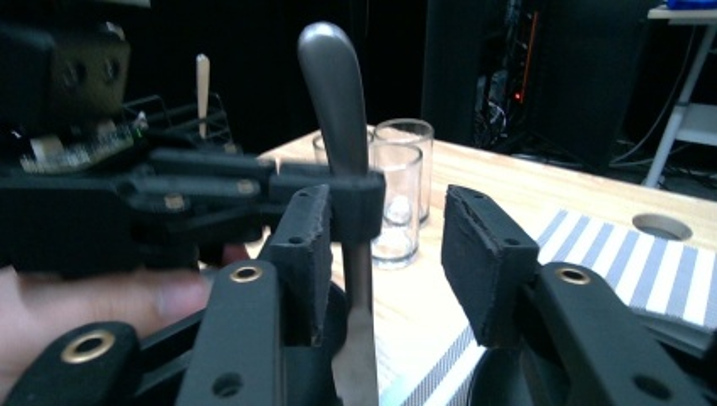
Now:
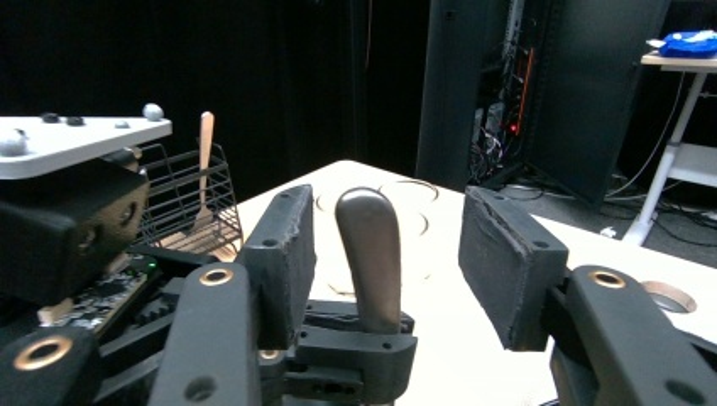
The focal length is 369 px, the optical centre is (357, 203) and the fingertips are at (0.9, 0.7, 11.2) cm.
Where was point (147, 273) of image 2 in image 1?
[133, 137]
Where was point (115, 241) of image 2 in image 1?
[101, 98]
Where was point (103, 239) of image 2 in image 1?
[88, 86]
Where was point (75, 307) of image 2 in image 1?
[65, 150]
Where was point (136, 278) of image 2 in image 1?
[122, 137]
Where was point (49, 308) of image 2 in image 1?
[40, 142]
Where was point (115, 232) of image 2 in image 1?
[100, 86]
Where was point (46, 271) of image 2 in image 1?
[32, 89]
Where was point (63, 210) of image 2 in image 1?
[45, 26]
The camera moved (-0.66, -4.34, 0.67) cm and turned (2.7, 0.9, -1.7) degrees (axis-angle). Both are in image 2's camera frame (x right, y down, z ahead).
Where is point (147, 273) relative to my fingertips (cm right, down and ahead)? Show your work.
Match in image 1: (133, 137)
Lens distortion: small
With the camera's turn undone = (133, 137) rotated by (-2.7, -0.9, 1.7) degrees = (129, 148)
Shift in y = 148 - 273 = -125 px
Pixels from centre = 148 - 203 = -55 px
Depth = (focal length * move down - pixels from centre * move ahead) / shift = (369 * (-4.34) - (-55) * 0.67) / (-125) = (-1601.46 - (-36.85)) / (-125) = -1564.61 / (-125) = 12.5 cm
Right of the camera = (x - centre x) * depth / focal length = (147 - 357) * 12.5 / 369 = -7.1 cm
Down from the camera = (y - centre y) * depth / focal length = (273 - 203) * 12.5 / 369 = 2.4 cm
From the fingertips = (right, down, depth) - fingertips = (-7.1, 2.4, 12.5) - (0.9, 0.7, 11.2) = (-8.0, 1.7, 1.3) cm
Between the fingers? no
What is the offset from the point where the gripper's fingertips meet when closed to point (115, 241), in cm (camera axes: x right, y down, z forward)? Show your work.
Match in image 1: (101, 98)
Lens distortion: small
With the camera's turn undone = (101, 98) rotated by (-2.7, -0.9, 1.7) degrees = (99, 108)
Shift in y = 108 - 241 = -133 px
Pixels from centre = 108 - 203 = -95 px
Depth = (focal length * move down - pixels from centre * move ahead) / shift = (369 * (-4.34) - (-95) * 0.67) / (-133) = (-1601.46 - (-63.65)) / (-133) = -1537.81 / (-133) = 11.6 cm
Right of the camera = (x - centre x) * depth / focal length = (115 - 357) * 11.6 / 369 = -7.6 cm
Down from the camera = (y - centre y) * depth / focal length = (241 - 203) * 11.6 / 369 = 1.2 cm
From the fingertips = (right, down, depth) - fingertips = (-7.6, 1.2, 11.6) - (0.9, 0.7, 11.2) = (-8.5, 0.5, 0.4) cm
Between the fingers? no
